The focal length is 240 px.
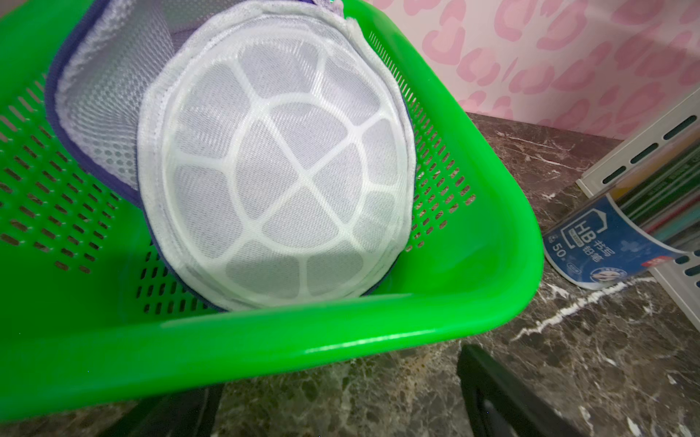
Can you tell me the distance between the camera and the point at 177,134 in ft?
0.399

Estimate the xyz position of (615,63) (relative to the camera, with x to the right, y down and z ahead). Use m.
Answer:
(0.462, -0.244, 0.413)

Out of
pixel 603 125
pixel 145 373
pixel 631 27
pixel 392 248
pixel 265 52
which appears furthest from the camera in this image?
pixel 603 125

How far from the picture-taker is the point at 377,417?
144 millimetres

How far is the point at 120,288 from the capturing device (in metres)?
0.154

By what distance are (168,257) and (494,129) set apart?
1.499 ft

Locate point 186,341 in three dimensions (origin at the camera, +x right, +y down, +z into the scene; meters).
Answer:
(-0.041, 0.031, 0.066)

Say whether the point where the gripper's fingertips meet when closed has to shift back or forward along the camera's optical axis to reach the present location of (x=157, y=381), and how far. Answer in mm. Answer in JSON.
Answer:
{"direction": "back", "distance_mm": 34}

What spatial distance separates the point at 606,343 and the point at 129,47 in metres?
0.394

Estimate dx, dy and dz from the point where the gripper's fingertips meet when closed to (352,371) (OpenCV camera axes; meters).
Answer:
(0.007, 0.041, 0.061)

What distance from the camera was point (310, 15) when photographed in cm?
13.6

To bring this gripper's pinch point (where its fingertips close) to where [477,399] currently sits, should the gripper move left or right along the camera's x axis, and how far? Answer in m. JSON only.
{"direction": "right", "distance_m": 0.046}

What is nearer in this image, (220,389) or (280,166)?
(220,389)

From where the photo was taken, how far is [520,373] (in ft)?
0.579

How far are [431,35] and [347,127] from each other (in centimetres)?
32.1

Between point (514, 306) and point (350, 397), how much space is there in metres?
0.107

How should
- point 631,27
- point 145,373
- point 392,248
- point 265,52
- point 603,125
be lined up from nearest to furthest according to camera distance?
1. point 145,373
2. point 265,52
3. point 392,248
4. point 631,27
5. point 603,125

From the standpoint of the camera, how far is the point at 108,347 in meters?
0.062

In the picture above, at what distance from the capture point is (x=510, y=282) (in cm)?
9.7

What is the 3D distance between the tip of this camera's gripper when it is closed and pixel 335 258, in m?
0.058

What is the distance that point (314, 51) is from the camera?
13.8 cm

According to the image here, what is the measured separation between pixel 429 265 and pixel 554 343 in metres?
0.138

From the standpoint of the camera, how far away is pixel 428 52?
1.240ft

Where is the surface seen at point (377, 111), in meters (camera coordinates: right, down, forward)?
(0.022, -0.062, 0.151)

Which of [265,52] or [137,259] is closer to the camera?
[265,52]

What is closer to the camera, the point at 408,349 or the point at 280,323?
the point at 280,323

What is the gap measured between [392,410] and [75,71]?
0.787 ft
